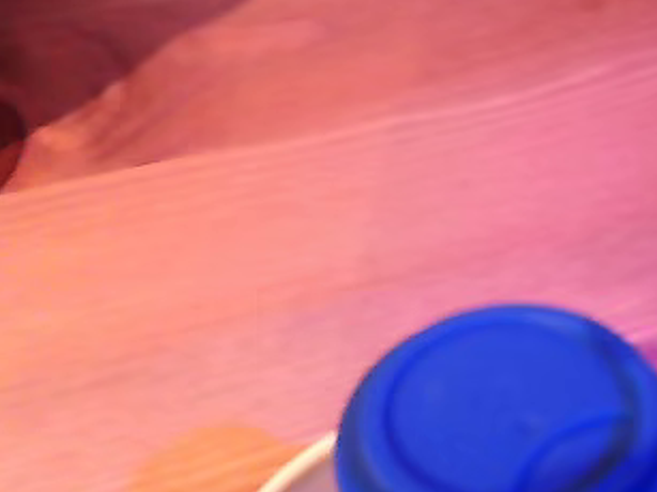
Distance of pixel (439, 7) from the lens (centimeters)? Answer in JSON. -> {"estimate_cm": 26}
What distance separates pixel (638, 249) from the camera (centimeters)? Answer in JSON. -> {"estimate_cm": 23}
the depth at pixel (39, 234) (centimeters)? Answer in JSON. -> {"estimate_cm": 23}
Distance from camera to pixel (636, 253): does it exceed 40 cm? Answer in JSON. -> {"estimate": false}
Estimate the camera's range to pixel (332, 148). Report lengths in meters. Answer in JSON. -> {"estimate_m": 0.24}
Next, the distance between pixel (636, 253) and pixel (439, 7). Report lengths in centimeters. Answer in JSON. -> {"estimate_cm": 8}
